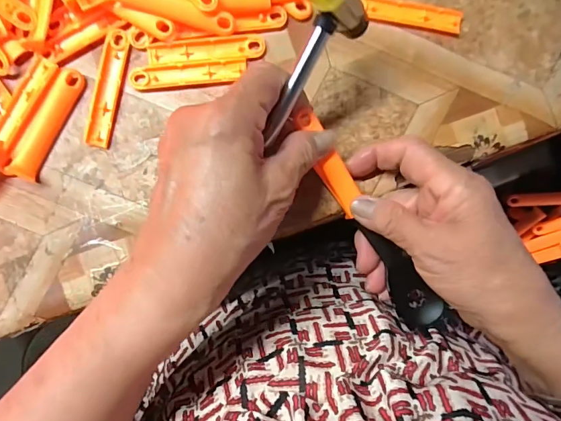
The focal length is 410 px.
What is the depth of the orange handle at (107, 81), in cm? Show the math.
Endpoints: (120, 29), (95, 147)
Physical span ≈ 7.8 cm
Span in pixels = √((120 − 95)² + (147 − 29)²) = 121 px
Depth = focal length × physical span ÷ span in pixels = 410 × 7.8 ÷ 121 = 26.4 cm
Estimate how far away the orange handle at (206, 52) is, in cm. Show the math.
Endpoints: (147, 54), (265, 45)
Physical span ≈ 7.8 cm
Span in pixels = √((265 − 147)² + (54 − 45)²) = 118 px
Depth = focal length × physical span ÷ span in pixels = 410 × 7.8 ÷ 118 = 27.1 cm
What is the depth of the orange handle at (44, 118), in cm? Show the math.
Endpoints: (74, 69), (17, 177)
Physical span ≈ 7.8 cm
Span in pixels = √((74 − 17)² + (177 − 69)²) = 122 px
Depth = focal length × physical span ÷ span in pixels = 410 × 7.8 ÷ 122 = 26.2 cm
